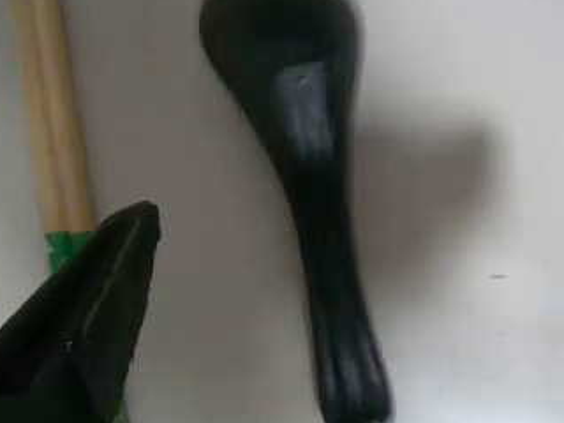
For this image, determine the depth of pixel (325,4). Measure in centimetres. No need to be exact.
17

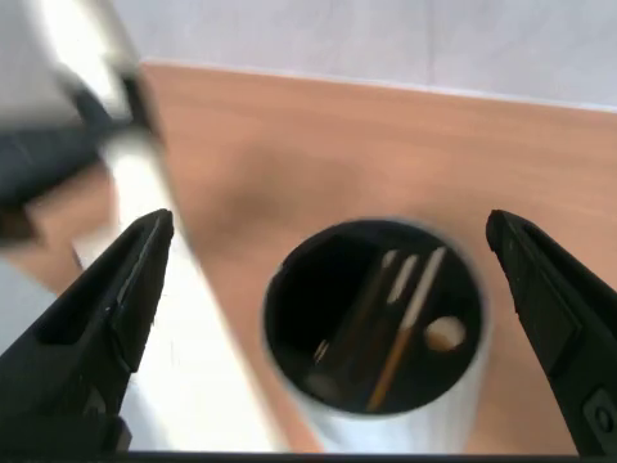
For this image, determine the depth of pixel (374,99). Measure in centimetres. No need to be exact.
75

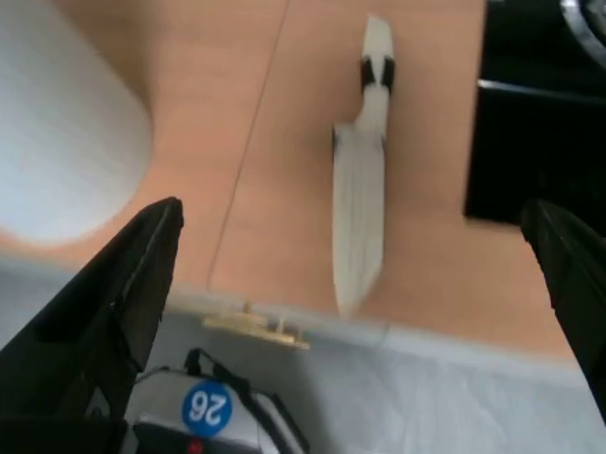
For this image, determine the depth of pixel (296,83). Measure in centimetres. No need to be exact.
44

